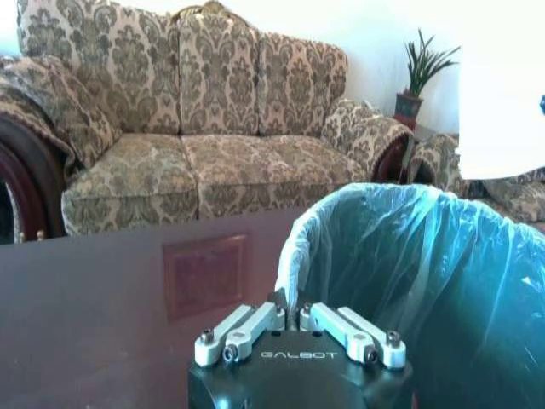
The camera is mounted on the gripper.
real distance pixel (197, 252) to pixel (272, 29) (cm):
172.8
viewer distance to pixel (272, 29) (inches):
83.4
